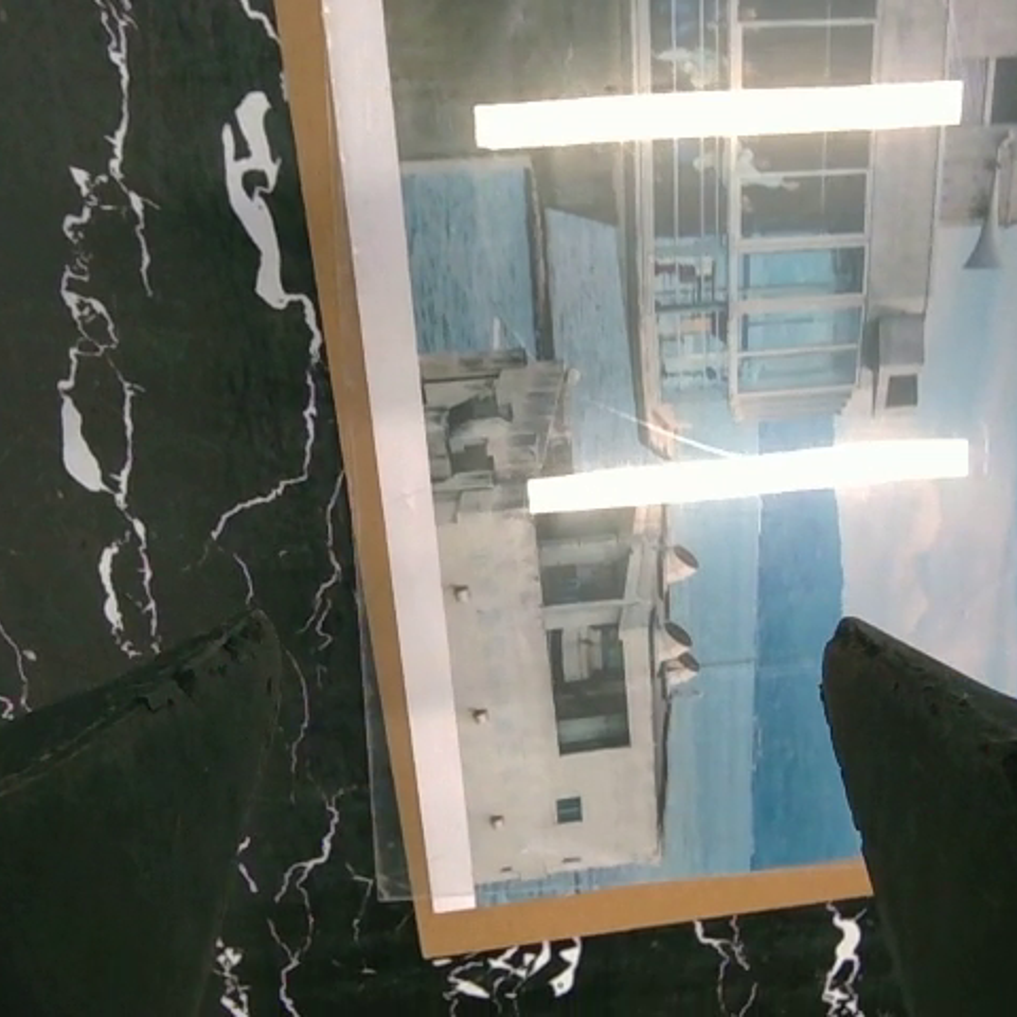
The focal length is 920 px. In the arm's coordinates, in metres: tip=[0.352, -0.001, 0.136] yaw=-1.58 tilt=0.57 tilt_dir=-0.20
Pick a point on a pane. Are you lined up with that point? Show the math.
Pane: pixel (780, 274)
Going straight down, the gripper lands at: (503, 454)
Offset right in the image ≈ 0.076 m
Offset up in the image ≈ 0.049 m
Image right, in the arm's axes = (cos(yaw), sin(yaw)) = (cos(-1.58), sin(-1.58)) = (-0.009, -1.000)
Image up, in the arm's axes = (-sin(yaw), cos(yaw)) = (1.000, -0.009)
Move = offset right * image right + offset up * image up = 0.076 * (-0.009, -1.000) + 0.049 * (1.000, -0.009) = (0.048, -0.076) m
Target = tip + move = (0.352, -0.001) + (0.048, -0.076) = (0.400, -0.077) m
Distance to move = sqrt(0.048^2 + (-0.076)^2) = 0.090 m
Lined up (within 0.02 m)? 0.090 >= 0.02, so no
